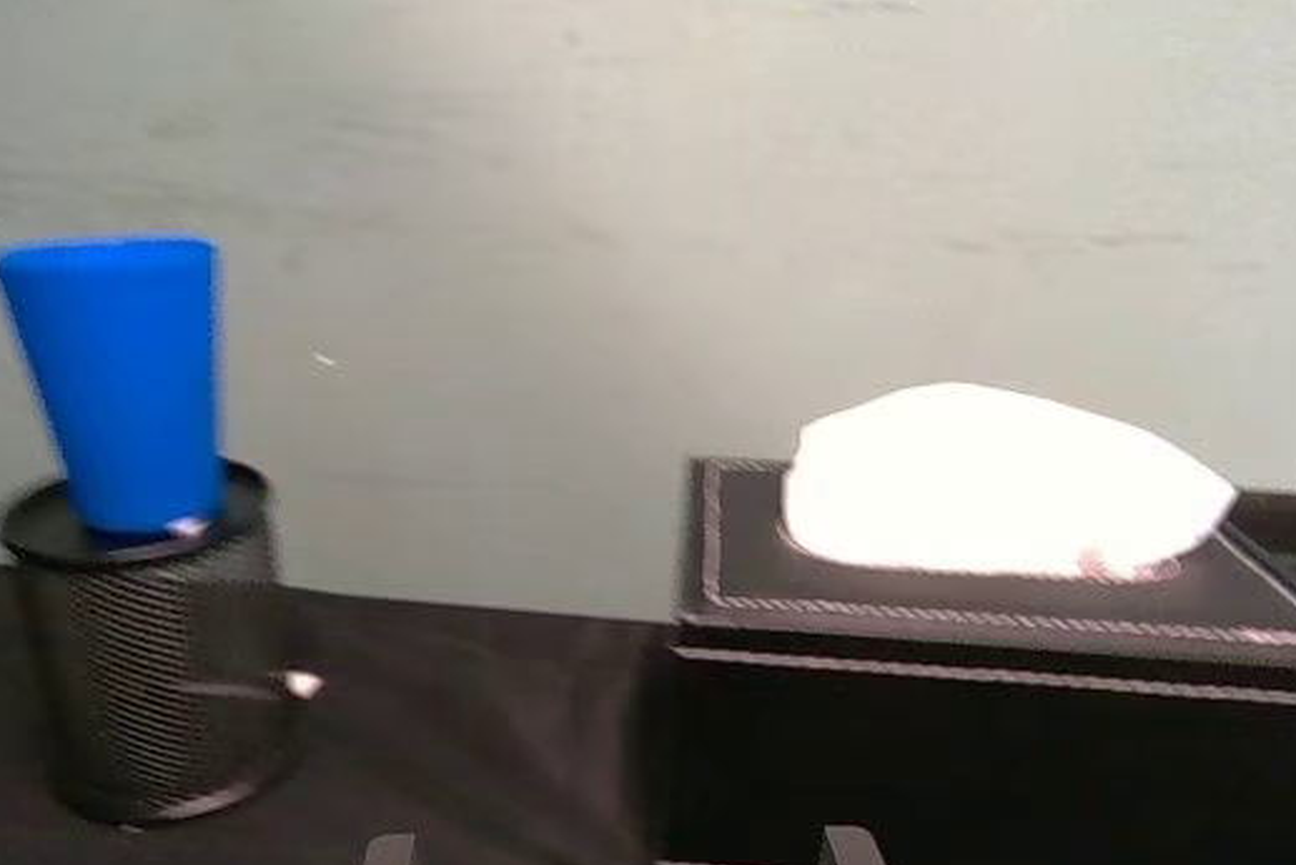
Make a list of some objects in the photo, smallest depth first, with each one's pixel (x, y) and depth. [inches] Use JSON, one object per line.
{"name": "black mesh pen holder", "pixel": [161, 663], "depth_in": 11.6}
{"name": "white tissue", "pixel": [933, 477], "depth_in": 11.7}

